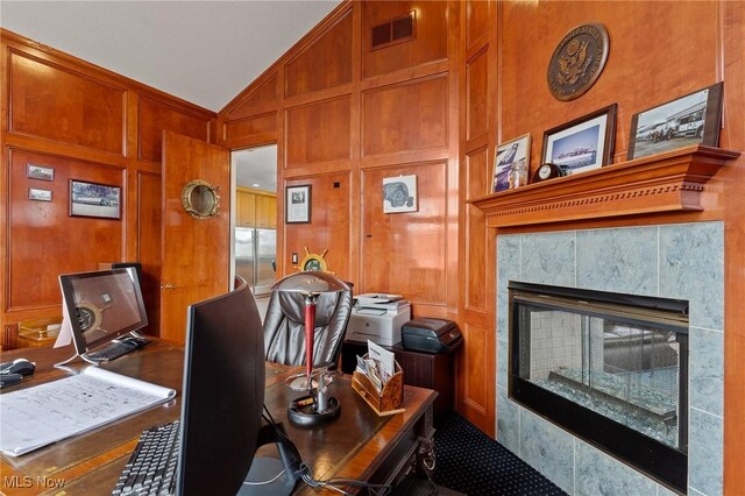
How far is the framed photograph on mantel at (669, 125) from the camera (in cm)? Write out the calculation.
Edges: (630, 128), (722, 114)
True span ≈ 36.1 cm
Span in the image = √((722 − 630)² + (128 − 114)²) = 93 px
Focal length ≈ 360 px
Depth = focal length × true span ÷ span in the image = 360 × 36.1 ÷ 93 = 139.7 cm
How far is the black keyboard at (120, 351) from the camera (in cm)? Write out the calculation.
Edges: (85, 361), (142, 336)
True span ≈ 30.2 cm
Span in the image = √((142 − 85)² + (361 − 336)²) = 62 px
Depth = focal length × true span ÷ span in the image = 360 × 30.2 ÷ 62 = 175.4 cm
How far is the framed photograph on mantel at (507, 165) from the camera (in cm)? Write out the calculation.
Edges: (528, 134), (493, 192)
True span ≈ 42.5 cm
Span in the image = √((528 − 493)² + (192 − 134)²) = 68 px
Depth = focal length × true span ÷ span in the image = 360 × 42.5 ÷ 68 = 225.0 cm
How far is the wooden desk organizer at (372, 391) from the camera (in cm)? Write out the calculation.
Edges: (361, 357), (403, 411)
True span ≈ 22.3 cm
Span in the image = √((403 − 361)² + (411 − 357)²) = 68 px
Depth = focal length × true span ÷ span in the image = 360 × 22.3 ÷ 68 = 118.1 cm
